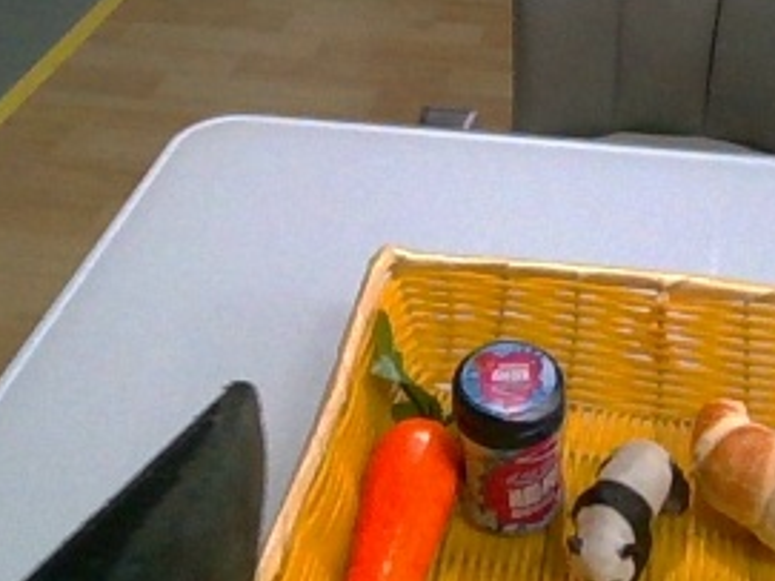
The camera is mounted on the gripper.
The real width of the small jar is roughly 4cm.
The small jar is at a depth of 47cm.
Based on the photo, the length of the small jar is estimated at 8cm.
